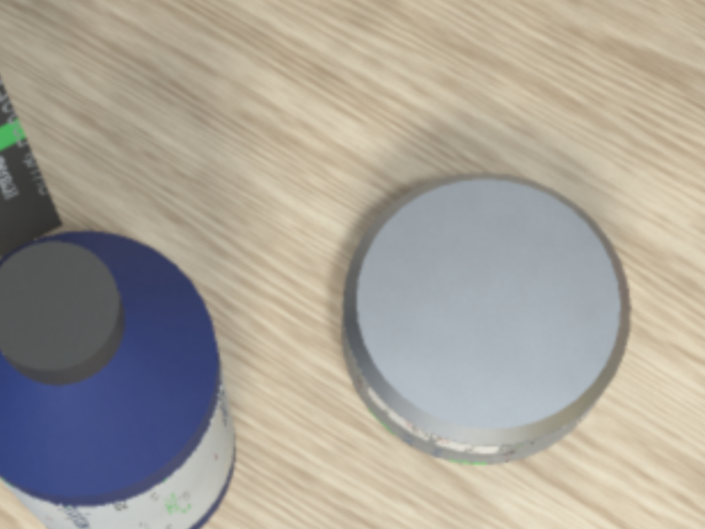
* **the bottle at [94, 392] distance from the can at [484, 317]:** 14.4 cm
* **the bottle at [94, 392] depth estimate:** 35.9 cm
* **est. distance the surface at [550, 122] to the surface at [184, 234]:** 12.5 cm
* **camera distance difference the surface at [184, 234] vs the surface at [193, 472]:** 9.7 cm
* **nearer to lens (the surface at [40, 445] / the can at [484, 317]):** The surface at [40, 445]
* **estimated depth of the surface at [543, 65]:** 52.9 cm
